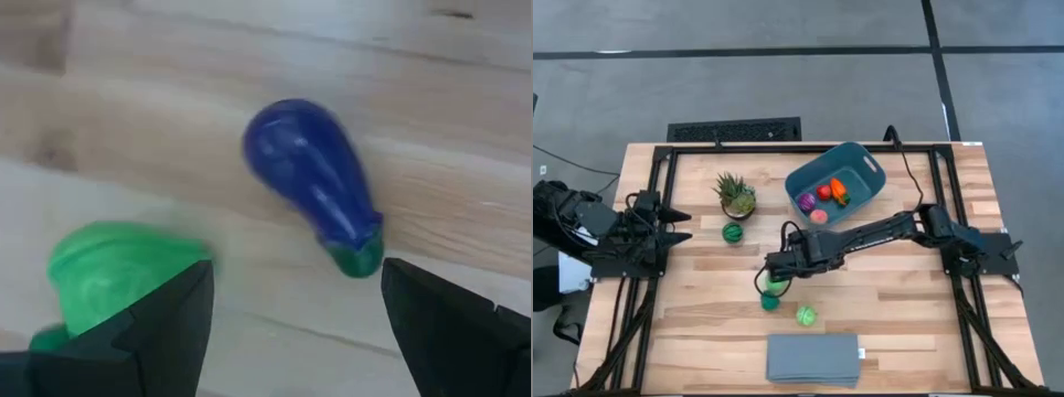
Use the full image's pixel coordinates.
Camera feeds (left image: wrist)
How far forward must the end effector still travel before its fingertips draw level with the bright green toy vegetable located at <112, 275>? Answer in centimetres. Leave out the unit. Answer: 1.7
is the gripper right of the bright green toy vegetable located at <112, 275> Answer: yep
